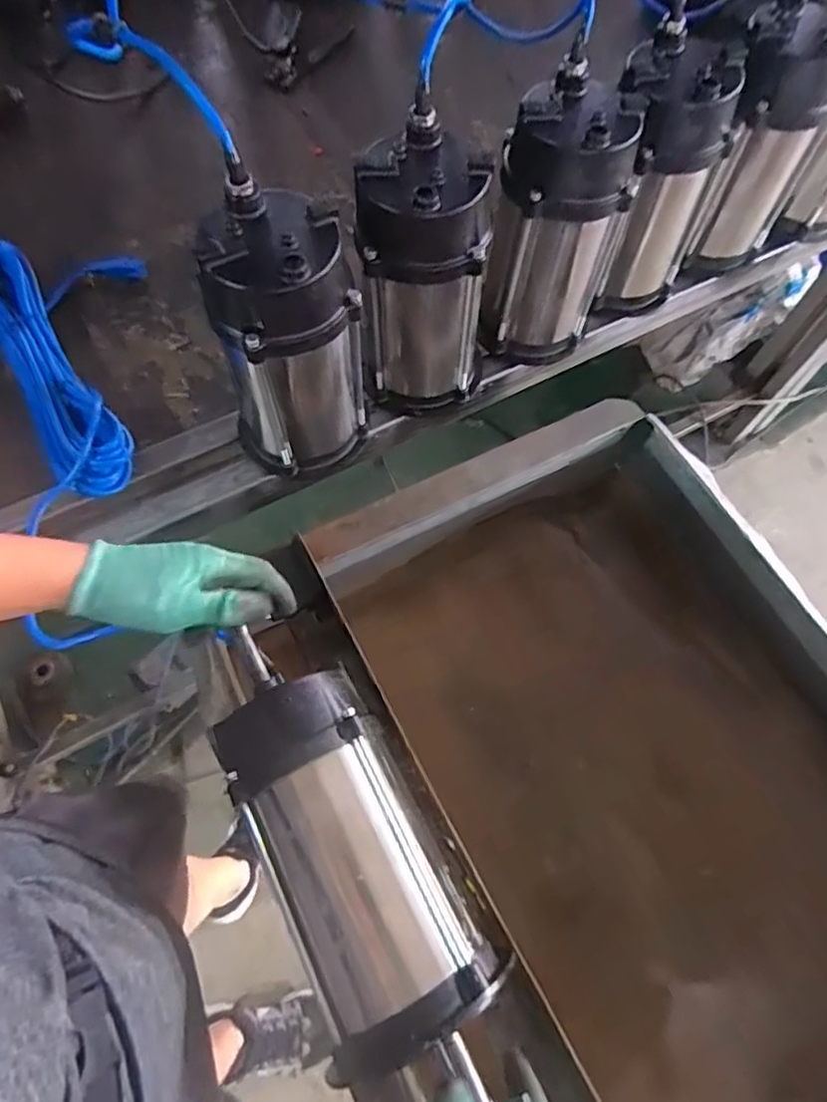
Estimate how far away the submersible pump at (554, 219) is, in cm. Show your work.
Edges: (580, 35), (535, 363)
True size ≈ 35.1 cm
Size in pixels = sqrt((580 - 535)^2 + (363 - 35)^2) = 331 px
Focal length ≈ 630 px
Distance from the camera = focal length * true size / size in pixels = 630 * 35.1 / 331 = 66.8 cm
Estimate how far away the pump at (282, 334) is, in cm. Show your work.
Edges: (234, 154), (321, 468)
True size ≈ 31.0 cm
Size in pixels = sqrt((321 - 234)^2 + (468 - 154)^2) = 326 px
Distance from the camera = focal length * true size / size in pixels = 630 * 31.0 / 326 = 59.9 cm
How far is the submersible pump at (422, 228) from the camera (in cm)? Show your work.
Edges: (422, 87), (422, 410)
True size ≈ 32.0 cm
Size in pixels = 410 - 87 = 323 px
Distance from the camera = focal length * true size / size in pixels = 630 * 32.0 / 323 = 62.4 cm
